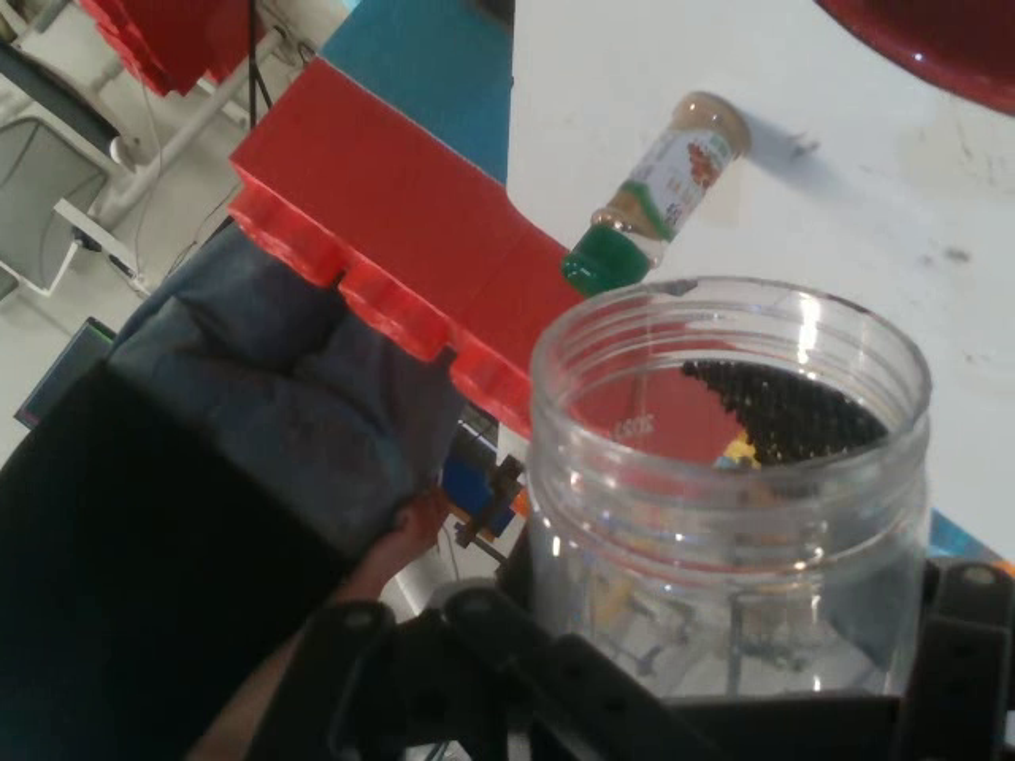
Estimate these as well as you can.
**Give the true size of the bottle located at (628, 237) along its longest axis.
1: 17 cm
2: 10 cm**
2: 10 cm

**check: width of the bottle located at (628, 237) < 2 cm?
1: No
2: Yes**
1: No

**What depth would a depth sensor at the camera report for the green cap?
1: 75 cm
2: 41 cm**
2: 41 cm

